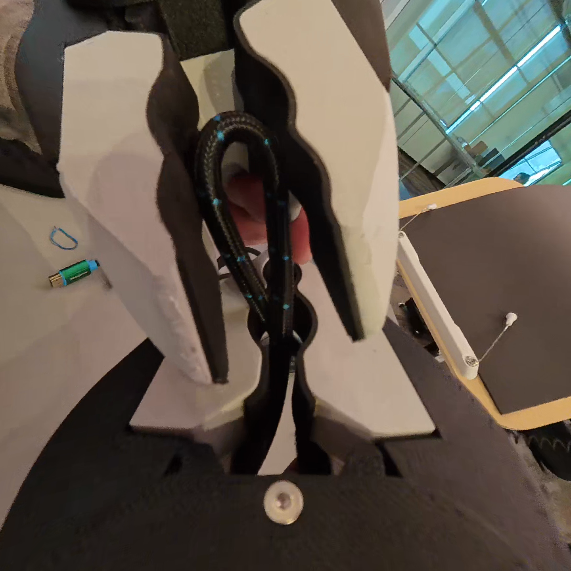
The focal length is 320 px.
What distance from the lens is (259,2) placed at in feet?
0.273

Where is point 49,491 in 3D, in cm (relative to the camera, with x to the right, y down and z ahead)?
(-4.0, 3.5, 5.4)

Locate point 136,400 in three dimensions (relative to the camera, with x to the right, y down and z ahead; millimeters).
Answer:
(-32, 25, 69)

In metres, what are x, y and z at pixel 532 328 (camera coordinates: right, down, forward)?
(0.297, 0.050, 0.388)

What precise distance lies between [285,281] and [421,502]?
0.054 meters

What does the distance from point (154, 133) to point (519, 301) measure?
471 mm

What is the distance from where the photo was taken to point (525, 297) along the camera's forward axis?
1.339 feet

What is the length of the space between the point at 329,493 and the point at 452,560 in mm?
18

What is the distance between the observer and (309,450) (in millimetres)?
330

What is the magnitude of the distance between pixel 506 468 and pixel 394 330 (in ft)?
0.126

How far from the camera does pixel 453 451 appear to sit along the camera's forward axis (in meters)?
0.061

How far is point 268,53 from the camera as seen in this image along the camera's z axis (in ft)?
0.248

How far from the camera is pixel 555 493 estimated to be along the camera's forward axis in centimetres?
236.9

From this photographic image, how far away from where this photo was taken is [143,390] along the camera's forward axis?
71 mm

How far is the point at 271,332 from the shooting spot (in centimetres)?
9.2

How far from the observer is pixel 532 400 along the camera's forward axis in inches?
13.84

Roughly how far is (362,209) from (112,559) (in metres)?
0.065
